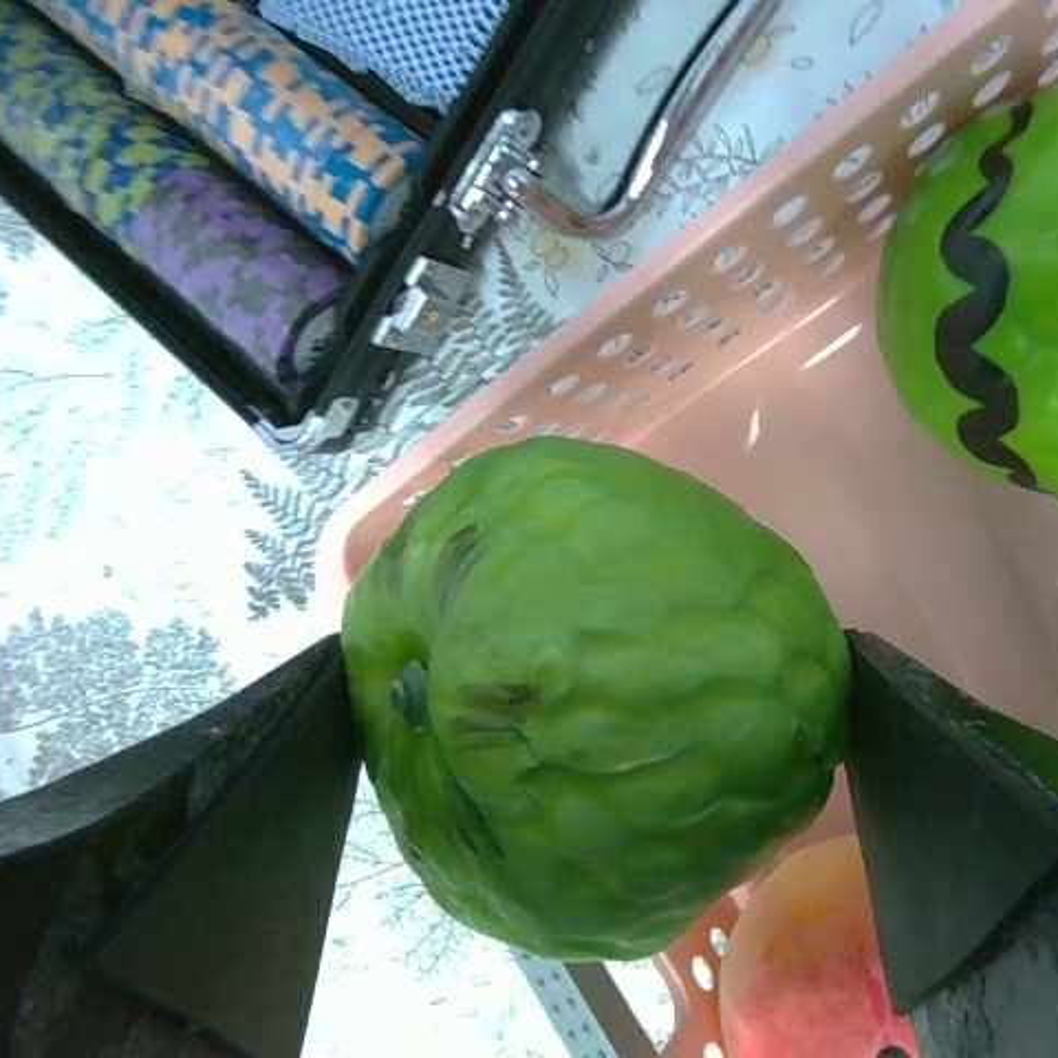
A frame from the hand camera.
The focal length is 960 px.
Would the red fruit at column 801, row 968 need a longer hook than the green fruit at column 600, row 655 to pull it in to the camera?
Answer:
Yes
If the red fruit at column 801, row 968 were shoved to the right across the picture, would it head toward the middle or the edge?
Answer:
The edge
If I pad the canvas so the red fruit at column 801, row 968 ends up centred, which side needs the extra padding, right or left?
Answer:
Right
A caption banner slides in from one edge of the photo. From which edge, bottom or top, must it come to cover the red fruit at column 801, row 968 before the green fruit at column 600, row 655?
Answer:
Bottom
